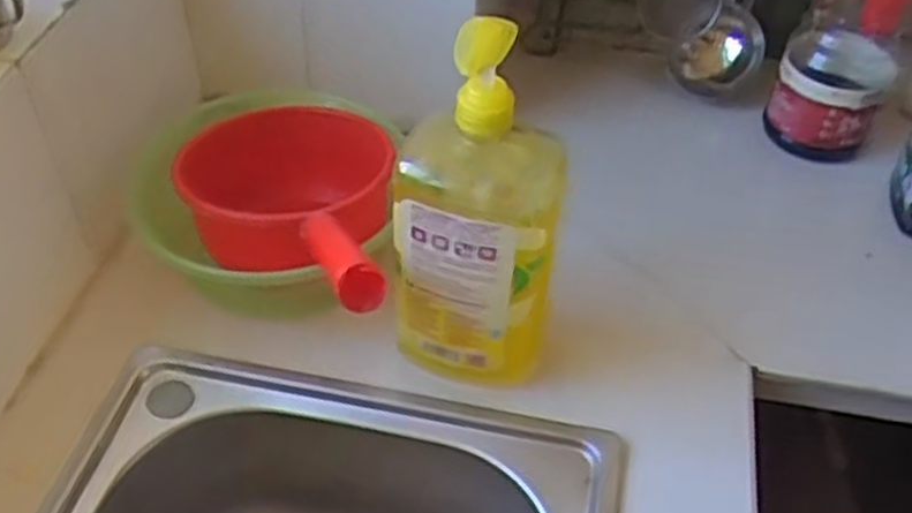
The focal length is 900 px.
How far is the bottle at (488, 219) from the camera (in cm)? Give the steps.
Edge pixels: (502, 17), (453, 378)
True size ≈ 25.4 cm
Apparent size = √((502 − 453)² + (378 − 17)²) = 364 px
Depth = focal length × true size / apparent size = 900 × 25.4 / 364 = 62.8 cm
